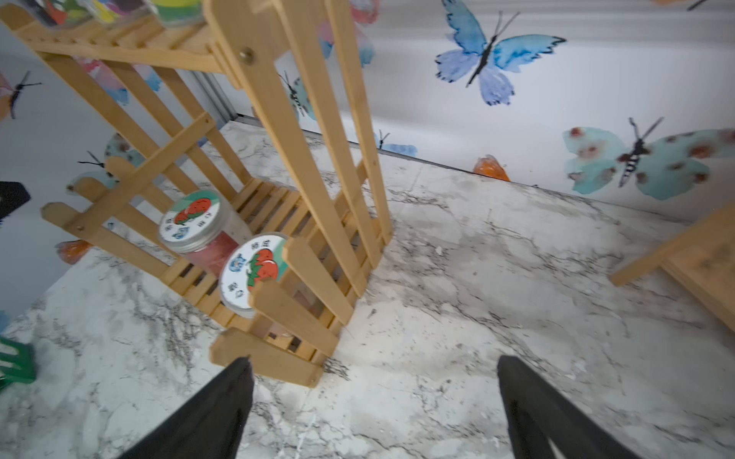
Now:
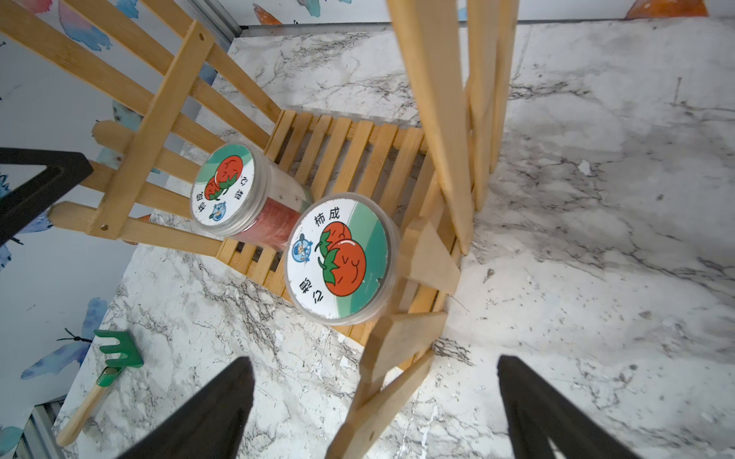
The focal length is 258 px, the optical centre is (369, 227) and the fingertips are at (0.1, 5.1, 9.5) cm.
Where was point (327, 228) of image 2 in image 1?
[259, 252]
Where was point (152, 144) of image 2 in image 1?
[144, 178]
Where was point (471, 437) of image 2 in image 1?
[336, 439]
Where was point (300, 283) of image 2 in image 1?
[229, 285]
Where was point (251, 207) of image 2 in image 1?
[208, 234]
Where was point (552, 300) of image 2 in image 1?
[408, 333]
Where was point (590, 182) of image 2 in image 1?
[440, 259]
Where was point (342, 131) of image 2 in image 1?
[293, 200]
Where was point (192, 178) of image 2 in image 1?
[165, 208]
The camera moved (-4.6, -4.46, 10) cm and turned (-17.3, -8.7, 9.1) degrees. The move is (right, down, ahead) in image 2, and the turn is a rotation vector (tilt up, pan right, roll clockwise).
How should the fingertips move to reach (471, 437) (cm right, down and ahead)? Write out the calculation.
In image 1: (336, 439)
Lens distortion: small
Without the rotation = (336, 439) rotated by (17.3, 8.7, -9.1) degrees = (400, 331)
Disparity in y = 331 − 437 = -106 px
Pixels from centre = 331 − 227 = 104 px
Depth = (focal length × move down − pixels from centre × move ahead) ÷ disparity = (258 × (-4.46) − 104 × 10) ÷ (-106) = (-1150.68 − 1040) ÷ (-106) = -2190.68 ÷ (-106) = 20.7 cm
Right of the camera ≈ 8.2 cm
Down from the camera ≈ 15.7 cm
Offset = (right, down, depth) − fingertips = (8.2, 15.7, 20.7) − (0.1, 5.1, 9.5) = (8.1, 10.6, 11.2) cm
If I closed now, would that point be between the fingertips? no
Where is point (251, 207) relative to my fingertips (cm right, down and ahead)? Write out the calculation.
In image 1: (208, 234)
Lens distortion: small, but non-square pixels can throw off triangulation
Depth ≈ 21.1 cm
Right of the camera = (x − centre x) × depth ÷ focal length = (251 − 369) × 21.1 ÷ 258 = -9.7 cm
Down from the camera = (y − centre y) × depth ÷ focal length = (207 − 227) × 21.1 ÷ 258 = -1.6 cm
Offset = (right, down, depth) − fingertips = (-9.7, -1.6, 21.1) − (0.1, 5.1, 9.5) = (-9.8, -6.7, 11.6) cm
If I closed now, would that point be between the fingertips? no
